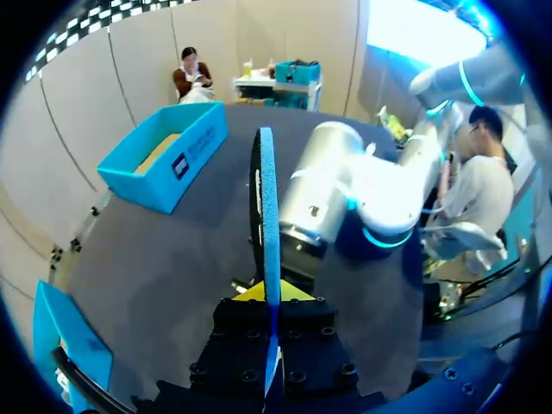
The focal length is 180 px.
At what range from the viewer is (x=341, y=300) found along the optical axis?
0.298 metres

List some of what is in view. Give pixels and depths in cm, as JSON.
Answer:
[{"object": "insole", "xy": [266, 207], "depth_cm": 8.1}]

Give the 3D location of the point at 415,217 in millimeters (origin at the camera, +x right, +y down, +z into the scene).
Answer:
(184, 9, 187)

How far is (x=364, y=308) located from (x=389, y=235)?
16.4 centimetres

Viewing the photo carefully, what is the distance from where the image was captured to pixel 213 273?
332mm

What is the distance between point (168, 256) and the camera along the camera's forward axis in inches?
13.78

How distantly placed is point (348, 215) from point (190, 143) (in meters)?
0.441

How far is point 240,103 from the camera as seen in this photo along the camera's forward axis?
4.971ft

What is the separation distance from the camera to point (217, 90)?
1994 millimetres

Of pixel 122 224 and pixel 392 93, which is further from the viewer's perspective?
pixel 392 93

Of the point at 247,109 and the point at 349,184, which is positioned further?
the point at 247,109

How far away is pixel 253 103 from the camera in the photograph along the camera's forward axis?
1497 millimetres

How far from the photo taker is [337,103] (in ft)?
5.674

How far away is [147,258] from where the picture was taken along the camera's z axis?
344 millimetres

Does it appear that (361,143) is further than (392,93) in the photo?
No

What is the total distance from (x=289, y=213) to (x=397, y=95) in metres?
1.912

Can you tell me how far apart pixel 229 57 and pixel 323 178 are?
2525 millimetres

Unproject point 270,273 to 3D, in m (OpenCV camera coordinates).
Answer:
(-0.002, 0.030, 0.083)
